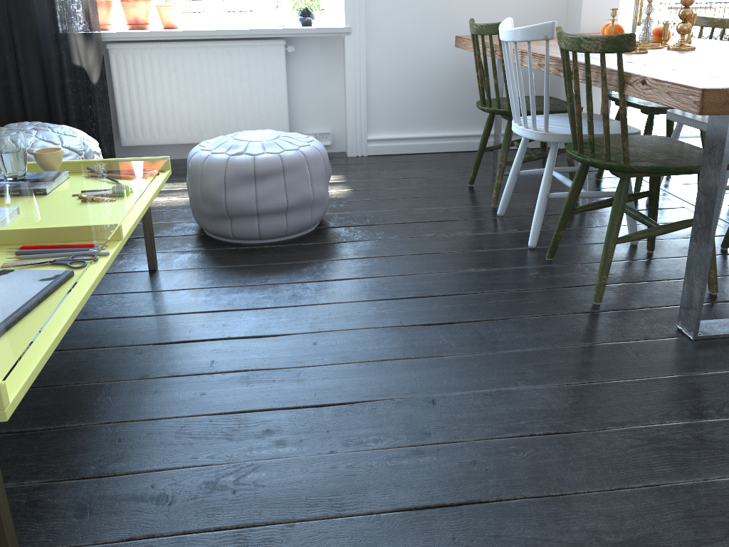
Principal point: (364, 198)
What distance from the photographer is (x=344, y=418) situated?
145 cm

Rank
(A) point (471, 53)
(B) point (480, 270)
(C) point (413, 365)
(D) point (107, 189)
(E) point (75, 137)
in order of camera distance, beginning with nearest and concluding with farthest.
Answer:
(C) point (413, 365) → (B) point (480, 270) → (E) point (75, 137) → (A) point (471, 53) → (D) point (107, 189)

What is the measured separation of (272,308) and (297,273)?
27 cm

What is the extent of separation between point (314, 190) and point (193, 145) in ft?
5.28

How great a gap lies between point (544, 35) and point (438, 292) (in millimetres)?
954

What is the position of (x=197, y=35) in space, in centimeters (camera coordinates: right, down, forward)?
(-94, -92, 352)

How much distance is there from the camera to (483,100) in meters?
2.91

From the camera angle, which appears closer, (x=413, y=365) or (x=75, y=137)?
(x=413, y=365)

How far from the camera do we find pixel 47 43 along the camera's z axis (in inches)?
131

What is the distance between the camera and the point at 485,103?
9.57 ft

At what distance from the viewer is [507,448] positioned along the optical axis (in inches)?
52.9

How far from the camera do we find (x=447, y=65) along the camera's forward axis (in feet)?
12.4

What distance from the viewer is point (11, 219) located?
29.0ft

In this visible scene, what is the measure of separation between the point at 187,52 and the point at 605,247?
8.57ft

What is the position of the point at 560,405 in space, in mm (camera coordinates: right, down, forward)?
(464, 489, 1483)

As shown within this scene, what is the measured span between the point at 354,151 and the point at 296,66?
62cm

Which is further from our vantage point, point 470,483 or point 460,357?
point 460,357

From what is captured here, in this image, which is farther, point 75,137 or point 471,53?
point 471,53

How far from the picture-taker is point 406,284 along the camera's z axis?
212 cm

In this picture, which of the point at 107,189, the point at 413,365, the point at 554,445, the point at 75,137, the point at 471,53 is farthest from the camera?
the point at 107,189

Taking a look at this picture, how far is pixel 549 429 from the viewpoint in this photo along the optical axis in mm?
1400

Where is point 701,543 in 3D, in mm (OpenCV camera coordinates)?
(594, 608, 1105)

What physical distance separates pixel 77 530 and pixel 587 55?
171 centimetres
